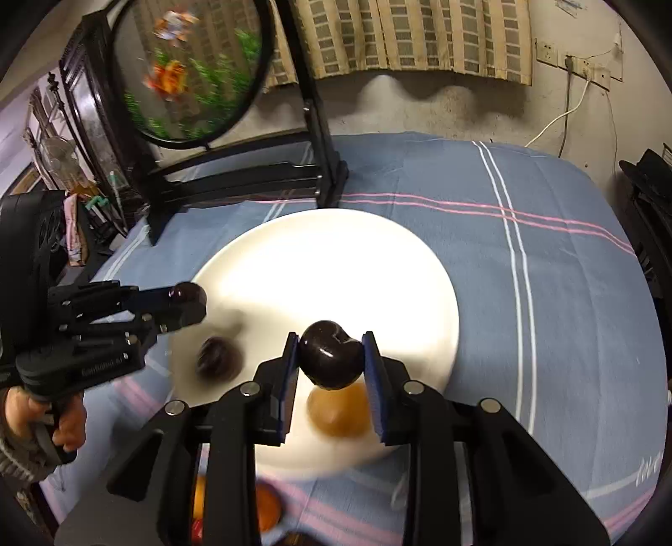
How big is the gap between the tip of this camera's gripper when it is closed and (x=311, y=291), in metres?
0.119

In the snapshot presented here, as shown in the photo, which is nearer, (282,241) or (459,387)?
(459,387)

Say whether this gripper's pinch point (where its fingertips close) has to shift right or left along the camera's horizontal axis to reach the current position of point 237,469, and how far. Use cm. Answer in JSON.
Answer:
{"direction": "left", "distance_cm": 2.2}

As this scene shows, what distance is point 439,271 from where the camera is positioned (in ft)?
0.649

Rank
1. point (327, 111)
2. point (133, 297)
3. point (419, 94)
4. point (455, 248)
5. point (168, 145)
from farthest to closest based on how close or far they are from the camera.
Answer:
point (327, 111) → point (419, 94) → point (168, 145) → point (455, 248) → point (133, 297)

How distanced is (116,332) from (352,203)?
28.2 centimetres

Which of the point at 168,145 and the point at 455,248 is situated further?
the point at 168,145

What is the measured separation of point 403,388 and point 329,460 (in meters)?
0.102

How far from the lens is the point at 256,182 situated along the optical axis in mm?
343

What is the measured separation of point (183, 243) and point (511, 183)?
1.590 feet

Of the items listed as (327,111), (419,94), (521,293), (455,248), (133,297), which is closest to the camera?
(133,297)

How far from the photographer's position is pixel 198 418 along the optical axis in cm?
6.2

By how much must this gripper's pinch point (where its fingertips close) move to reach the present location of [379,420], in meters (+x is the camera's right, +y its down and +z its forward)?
(0.013, 0.007, -0.062)

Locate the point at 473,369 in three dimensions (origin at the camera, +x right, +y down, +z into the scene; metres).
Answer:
(0.106, 0.072, 0.164)

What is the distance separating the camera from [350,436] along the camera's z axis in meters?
0.138

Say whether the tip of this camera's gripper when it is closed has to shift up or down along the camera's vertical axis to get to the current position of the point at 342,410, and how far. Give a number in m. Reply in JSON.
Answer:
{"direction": "down", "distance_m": 0.046}

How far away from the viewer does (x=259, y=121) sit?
0.914 meters

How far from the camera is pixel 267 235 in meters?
0.281

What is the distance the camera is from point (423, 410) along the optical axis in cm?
6.2

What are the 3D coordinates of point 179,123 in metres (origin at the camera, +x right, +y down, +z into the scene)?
(-0.221, -0.217, 0.276)

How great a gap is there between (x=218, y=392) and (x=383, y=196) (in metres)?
0.281

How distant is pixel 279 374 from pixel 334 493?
132 millimetres

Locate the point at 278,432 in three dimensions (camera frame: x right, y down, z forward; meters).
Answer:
(-0.015, 0.044, 0.061)

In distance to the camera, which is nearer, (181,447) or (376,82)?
(181,447)

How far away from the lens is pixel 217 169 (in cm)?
49.3

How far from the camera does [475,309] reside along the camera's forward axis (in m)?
0.192

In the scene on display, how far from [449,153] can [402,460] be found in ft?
1.291
